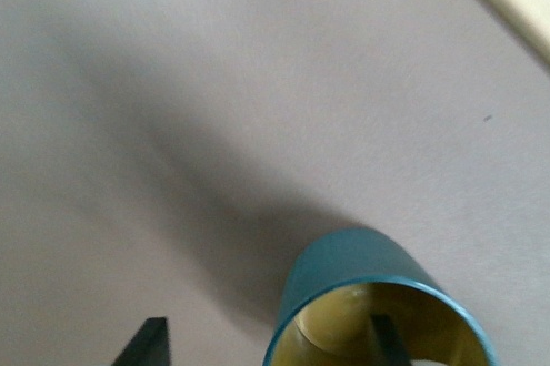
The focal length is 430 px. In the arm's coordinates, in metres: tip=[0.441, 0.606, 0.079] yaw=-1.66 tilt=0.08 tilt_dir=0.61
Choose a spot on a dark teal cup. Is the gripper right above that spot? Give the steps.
Dark teal cup: at (353, 275)
Spot straight below the gripper: (270, 328)
Error right in the image ≈ 0.031 m
Error up in the image ≈ 0.025 m
Image right, in the arm's axes = (cos(yaw), sin(yaw)) = (cos(-1.66), sin(-1.66)) = (-0.089, -0.996)
Image up, in the arm's axes = (-sin(yaw), cos(yaw)) = (0.996, -0.089)
Move = error right × image right + error up × image up = 0.031 × (-0.089, -0.996) + 0.025 × (0.996, -0.089) = (0.022, -0.033) m
New position = tip + move = (0.441, 0.606) + (0.022, -0.033) = (0.463, 0.573) m
Length of the move = √(0.022² + (-0.033)²) = 0.040 m
Lined up (within 0.02 m)? 0.040 ≥ 0.02, so no
